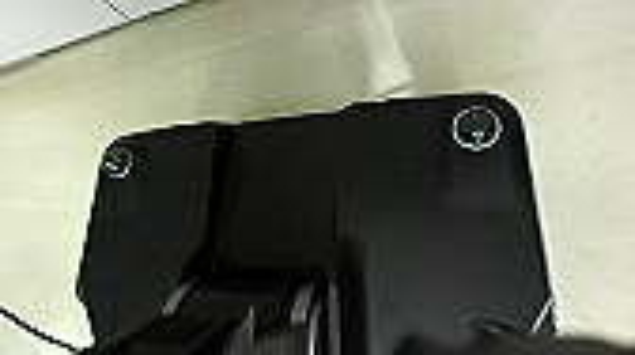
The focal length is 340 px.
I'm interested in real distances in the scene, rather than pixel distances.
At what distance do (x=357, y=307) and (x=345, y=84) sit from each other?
1.728 ft

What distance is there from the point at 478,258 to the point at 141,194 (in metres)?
0.489

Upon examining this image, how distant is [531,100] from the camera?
668 millimetres

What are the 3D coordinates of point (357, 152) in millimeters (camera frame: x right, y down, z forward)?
(53, -31, 444)

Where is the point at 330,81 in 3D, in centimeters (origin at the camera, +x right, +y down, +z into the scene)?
(3.2, -22.2, 78.8)

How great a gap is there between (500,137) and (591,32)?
18.32 inches

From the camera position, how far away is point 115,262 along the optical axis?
525 mm

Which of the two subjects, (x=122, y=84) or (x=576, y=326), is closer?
(x=576, y=326)

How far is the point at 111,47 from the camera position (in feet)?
3.241

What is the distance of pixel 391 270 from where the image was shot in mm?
401

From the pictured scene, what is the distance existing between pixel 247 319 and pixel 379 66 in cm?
71.6

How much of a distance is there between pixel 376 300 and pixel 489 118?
250 millimetres

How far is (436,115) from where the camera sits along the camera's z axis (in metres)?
0.429

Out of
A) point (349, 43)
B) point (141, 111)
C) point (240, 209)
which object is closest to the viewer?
point (240, 209)

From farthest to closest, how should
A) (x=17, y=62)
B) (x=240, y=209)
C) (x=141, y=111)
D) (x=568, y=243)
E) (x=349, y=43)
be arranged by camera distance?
(x=17, y=62) > (x=141, y=111) > (x=349, y=43) > (x=568, y=243) > (x=240, y=209)

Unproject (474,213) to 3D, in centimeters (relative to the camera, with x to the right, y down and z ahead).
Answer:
(18.3, 4.2, 39.7)

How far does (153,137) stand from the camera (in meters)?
0.562

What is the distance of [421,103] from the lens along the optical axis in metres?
0.438

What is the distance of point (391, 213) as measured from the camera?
416mm

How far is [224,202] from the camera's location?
1.712 ft

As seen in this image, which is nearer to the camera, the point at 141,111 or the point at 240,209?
the point at 240,209

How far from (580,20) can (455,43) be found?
229mm

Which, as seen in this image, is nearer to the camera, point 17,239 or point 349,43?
point 349,43
